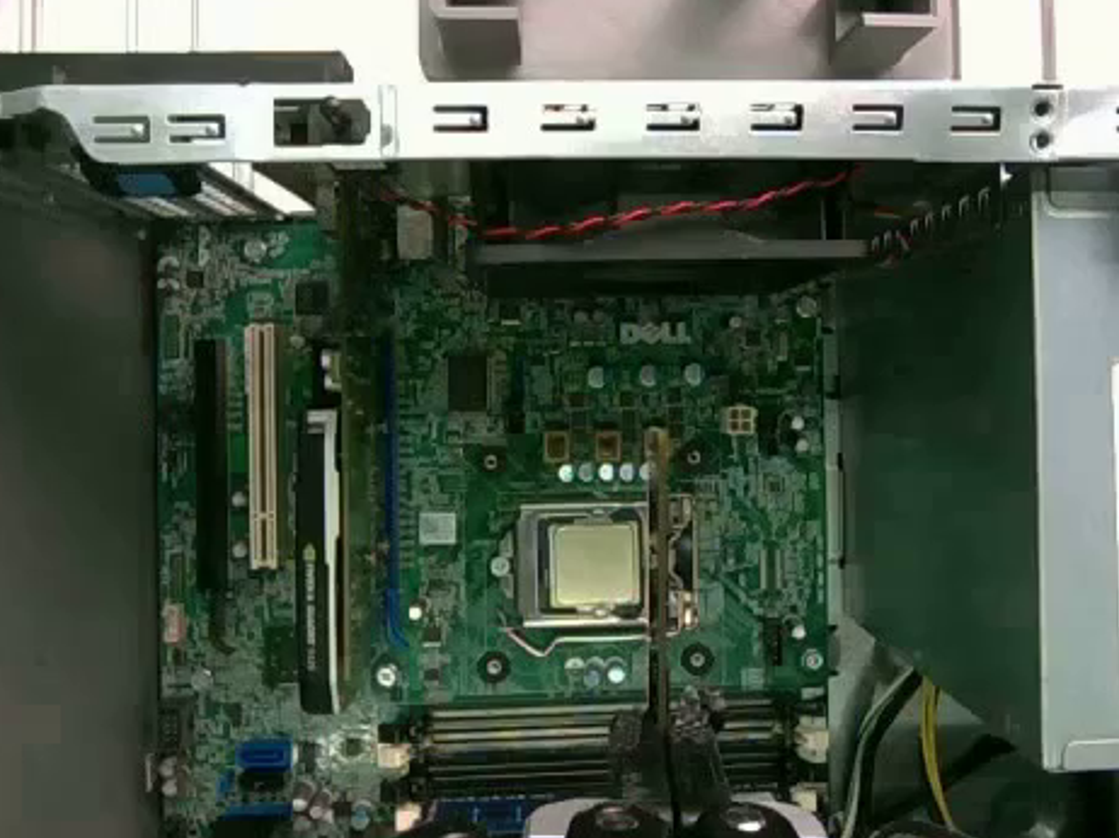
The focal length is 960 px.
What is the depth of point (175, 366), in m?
0.348
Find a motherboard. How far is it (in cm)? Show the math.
Position in the image: (405, 531)
Edges: (161, 554), (827, 554)
Apparent size = 827 - 161 = 666 px
Actual size ≈ 24.5 cm
Distance = focal length × actual size / apparent size = 960 × 24.5 / 666 = 35.3 cm
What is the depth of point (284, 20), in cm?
36.5
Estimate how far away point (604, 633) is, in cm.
35.2
